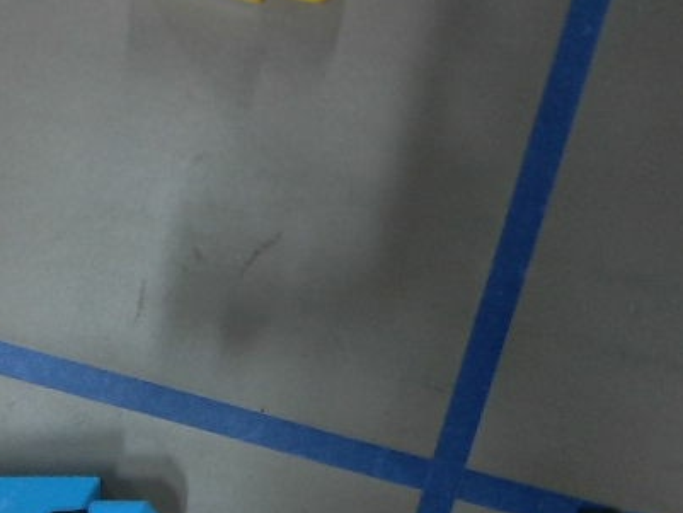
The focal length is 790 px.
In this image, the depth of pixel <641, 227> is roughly twenty-three centimetres.
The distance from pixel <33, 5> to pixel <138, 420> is twelve centimetres.
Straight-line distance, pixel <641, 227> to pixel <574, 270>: two centimetres.
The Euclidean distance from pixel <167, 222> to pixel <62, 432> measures seven centimetres.
